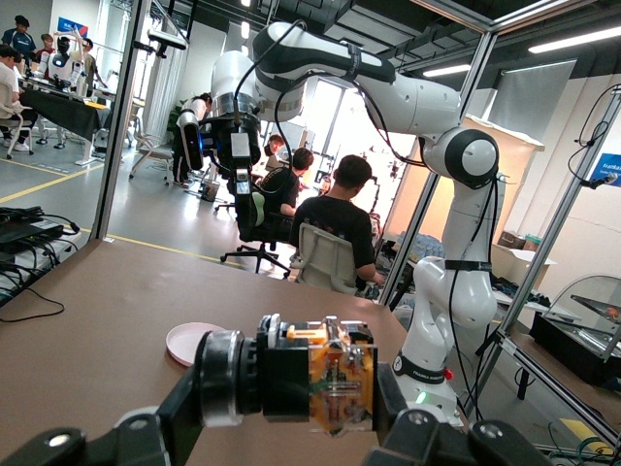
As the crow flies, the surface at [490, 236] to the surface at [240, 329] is 0.71 m.
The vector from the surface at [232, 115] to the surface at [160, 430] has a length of 0.62 m.
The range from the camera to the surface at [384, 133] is 0.77 m.
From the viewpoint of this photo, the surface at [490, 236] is 0.84 m away.
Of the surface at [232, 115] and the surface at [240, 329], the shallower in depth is the surface at [232, 115].
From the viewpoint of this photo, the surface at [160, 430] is 0.11 m away.
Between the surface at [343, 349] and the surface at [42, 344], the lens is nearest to the surface at [343, 349].
